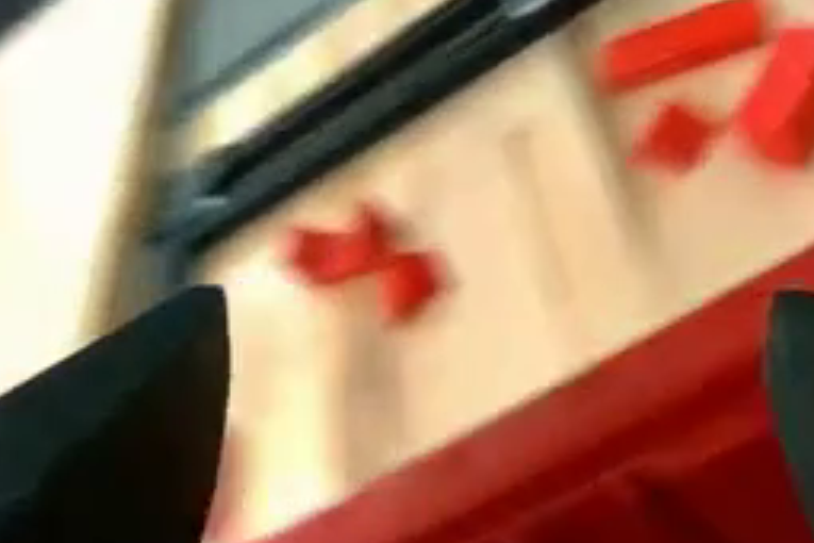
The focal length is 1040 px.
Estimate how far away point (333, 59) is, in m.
0.79
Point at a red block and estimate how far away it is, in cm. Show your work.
Pixel: (719, 30)
Edge pixels: (601, 69), (764, 15)
Size in the image = √((764 − 601)² + (69 − 15)²) = 172 px
Physical size ≈ 9.0 cm
Depth = focal length × physical size ÷ size in the image = 1040 × 9.0 ÷ 172 = 54.4 cm
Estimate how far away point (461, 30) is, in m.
0.69
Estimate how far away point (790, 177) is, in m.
0.46
